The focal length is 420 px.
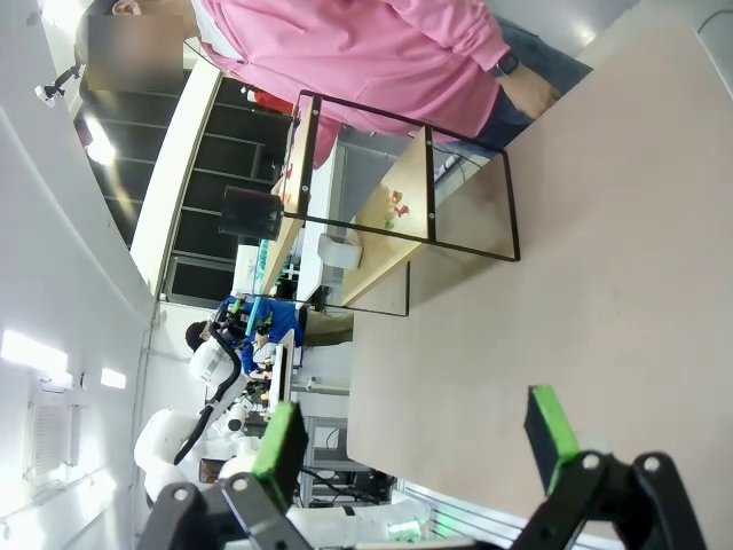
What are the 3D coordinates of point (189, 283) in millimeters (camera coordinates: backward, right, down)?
(-5042, -2173, -51)

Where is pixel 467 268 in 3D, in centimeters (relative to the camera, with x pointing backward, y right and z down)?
(-73.5, 19.5, -3.4)

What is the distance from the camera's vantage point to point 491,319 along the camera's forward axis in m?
0.641

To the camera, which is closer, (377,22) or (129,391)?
(377,22)

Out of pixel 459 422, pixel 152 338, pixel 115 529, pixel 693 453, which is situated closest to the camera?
pixel 693 453

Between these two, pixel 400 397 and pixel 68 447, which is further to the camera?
pixel 68 447

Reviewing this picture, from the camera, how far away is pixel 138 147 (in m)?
4.835

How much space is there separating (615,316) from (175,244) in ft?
17.581

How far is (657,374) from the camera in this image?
0.344 m

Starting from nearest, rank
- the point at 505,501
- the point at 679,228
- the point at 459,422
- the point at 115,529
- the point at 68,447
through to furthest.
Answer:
1. the point at 679,228
2. the point at 505,501
3. the point at 459,422
4. the point at 68,447
5. the point at 115,529

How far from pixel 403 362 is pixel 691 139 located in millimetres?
725

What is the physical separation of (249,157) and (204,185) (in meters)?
0.699

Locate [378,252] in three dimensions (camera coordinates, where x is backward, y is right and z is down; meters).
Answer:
(-0.678, 0.031, -0.057)

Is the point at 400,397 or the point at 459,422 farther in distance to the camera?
the point at 400,397

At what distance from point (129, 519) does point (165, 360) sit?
2.194 m

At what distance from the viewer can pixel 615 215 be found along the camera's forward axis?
1.409 ft

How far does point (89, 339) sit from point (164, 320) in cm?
198.4

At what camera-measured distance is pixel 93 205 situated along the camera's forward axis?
258.8 cm

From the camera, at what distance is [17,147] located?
1470mm

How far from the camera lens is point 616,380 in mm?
395

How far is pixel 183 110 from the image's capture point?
4994 millimetres

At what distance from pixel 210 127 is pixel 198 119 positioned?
8.13 inches

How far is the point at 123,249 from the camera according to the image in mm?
3481
